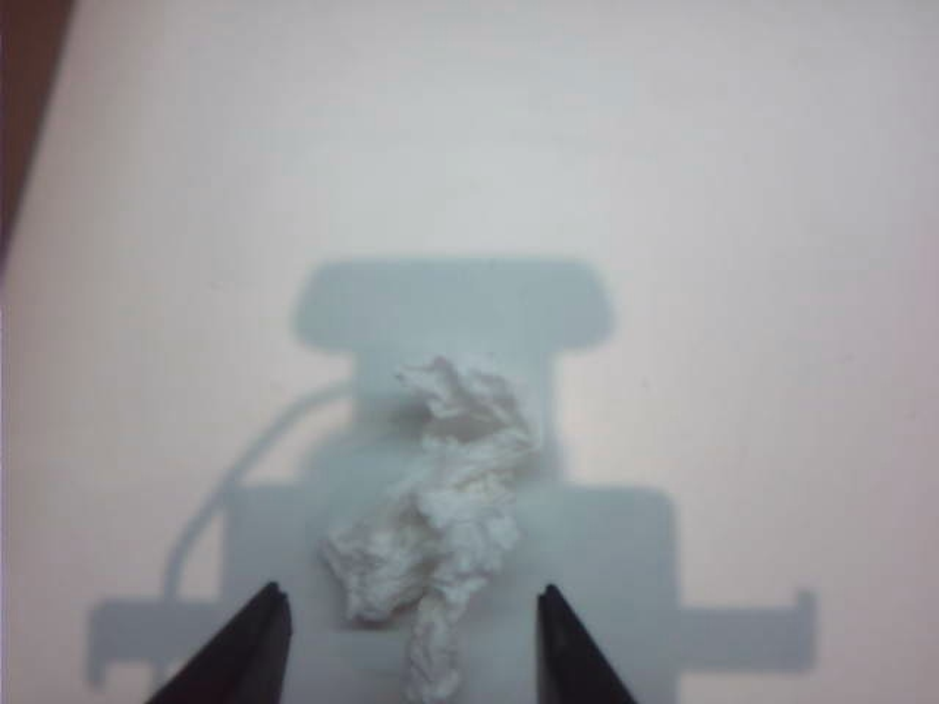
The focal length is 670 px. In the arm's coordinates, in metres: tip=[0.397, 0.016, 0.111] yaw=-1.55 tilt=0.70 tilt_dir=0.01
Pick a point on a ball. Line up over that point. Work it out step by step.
Ball: pixel (442, 506)
Where the gripper would land: (443, 539)
Offset right in the image ~ 0.000 m
Offset up in the image ~ 0.008 m
Image right, in the arm's axes = (cos(yaw), sin(yaw)) = (cos(-1.55), sin(-1.55)) = (0.021, -1.000)
Image up, in the arm's axes = (-sin(yaw), cos(yaw)) = (1.000, 0.021)
Move = offset right * image right + offset up * image up = 0.000 * (0.021, -1.000) + 0.008 * (1.000, 0.021) = (0.008, 0.000) m
Goal = tip + move = (0.397, 0.016) + (0.008, 0.000) = (0.405, 0.016) m
Distance to move = sqrt(0.008**2 + 0.000**2) = 0.008 m
Lined up before moving (within 0.02 m)? 0.008 < 0.02, so yes
